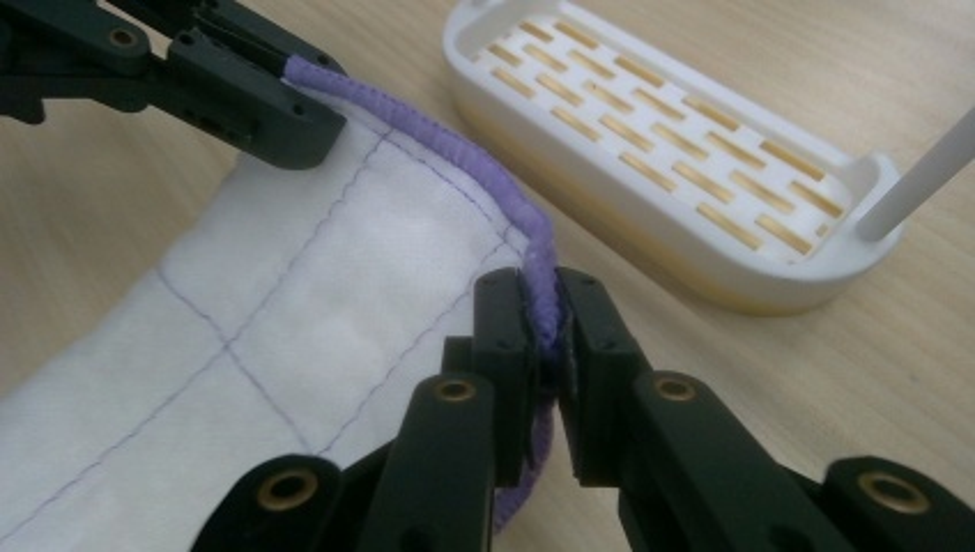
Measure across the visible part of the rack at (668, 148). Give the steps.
Actual span ≈ 14.5 cm
Opposite edges: (455, 101), (903, 224)
Apparent span = √((903 − 455)² + (224 − 101)²) = 465 px
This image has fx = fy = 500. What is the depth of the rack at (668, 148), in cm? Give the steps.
Distance from the camera = focal length × actual span / apparent span = 500 × 14.5 / 465 = 15.6 cm
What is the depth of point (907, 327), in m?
0.15
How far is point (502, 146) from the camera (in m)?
0.19
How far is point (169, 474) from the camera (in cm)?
12.7
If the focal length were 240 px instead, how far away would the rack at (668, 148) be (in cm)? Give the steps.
Distance from the camera = focal length × actual span / apparent span = 240 × 14.5 / 465 = 7.5 cm
